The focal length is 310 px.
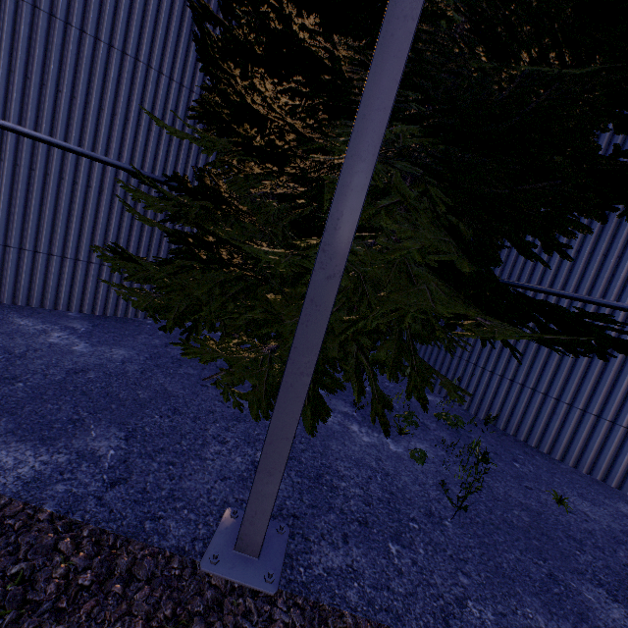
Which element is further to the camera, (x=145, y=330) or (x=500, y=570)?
(x=145, y=330)

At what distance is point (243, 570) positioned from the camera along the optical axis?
205 cm

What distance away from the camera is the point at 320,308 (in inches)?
73.7

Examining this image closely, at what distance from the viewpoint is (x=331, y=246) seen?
1.82 metres

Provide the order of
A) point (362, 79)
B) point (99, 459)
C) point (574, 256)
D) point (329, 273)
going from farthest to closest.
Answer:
point (574, 256) → point (362, 79) → point (99, 459) → point (329, 273)

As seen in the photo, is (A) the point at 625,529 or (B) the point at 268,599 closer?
(B) the point at 268,599

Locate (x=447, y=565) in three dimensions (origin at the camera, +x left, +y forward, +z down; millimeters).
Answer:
(-1126, 2639, 2115)

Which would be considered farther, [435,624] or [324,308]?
[435,624]

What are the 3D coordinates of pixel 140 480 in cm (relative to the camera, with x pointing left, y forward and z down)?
(144, 261, 138)

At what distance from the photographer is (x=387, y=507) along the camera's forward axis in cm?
311

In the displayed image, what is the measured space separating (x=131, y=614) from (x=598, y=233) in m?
7.55

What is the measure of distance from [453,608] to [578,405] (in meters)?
4.69

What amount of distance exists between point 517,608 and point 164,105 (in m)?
8.14

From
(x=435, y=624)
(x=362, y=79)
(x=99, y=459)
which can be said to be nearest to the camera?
(x=435, y=624)

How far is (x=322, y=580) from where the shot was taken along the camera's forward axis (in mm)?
2213

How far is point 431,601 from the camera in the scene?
229 centimetres

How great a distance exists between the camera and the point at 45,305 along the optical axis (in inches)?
221

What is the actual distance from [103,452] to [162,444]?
489mm

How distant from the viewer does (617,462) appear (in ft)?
16.5

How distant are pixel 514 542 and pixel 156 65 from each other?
334 inches

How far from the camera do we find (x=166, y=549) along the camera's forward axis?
2.12m

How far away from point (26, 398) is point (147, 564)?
2367mm

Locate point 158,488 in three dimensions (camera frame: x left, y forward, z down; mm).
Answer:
(1278, 2580, 1431)
